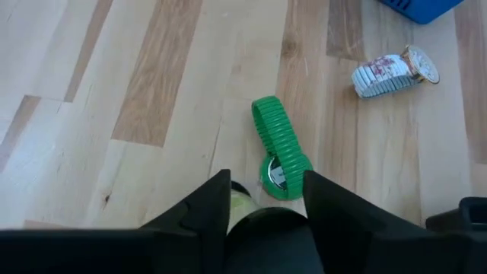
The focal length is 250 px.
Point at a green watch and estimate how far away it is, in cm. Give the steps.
Location: (278, 144)
Opposite edges: (276, 97), (290, 200)
Span in pixels = sqrt((290 - 276)^2 + (200 - 97)^2) = 104 px
Physical span ≈ 8.0 cm
Distance from the camera = focal length * physical span / span in pixels = 250 * 8.0 / 104 = 19.2 cm
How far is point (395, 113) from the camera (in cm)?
22.4
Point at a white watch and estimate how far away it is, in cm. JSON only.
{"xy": [392, 70], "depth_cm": 19.5}
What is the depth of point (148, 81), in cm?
22.7
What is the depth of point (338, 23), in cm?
25.1
